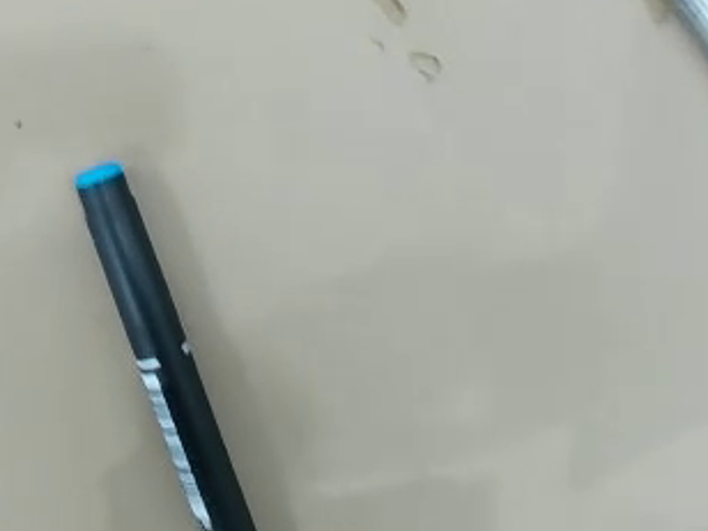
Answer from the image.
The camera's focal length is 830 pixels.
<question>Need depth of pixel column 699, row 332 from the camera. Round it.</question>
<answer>7 inches</answer>
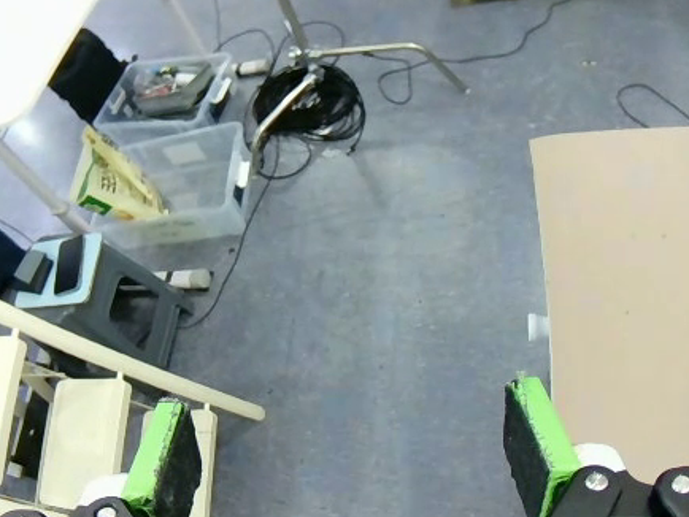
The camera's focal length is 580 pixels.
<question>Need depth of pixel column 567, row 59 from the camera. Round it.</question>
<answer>72 inches</answer>
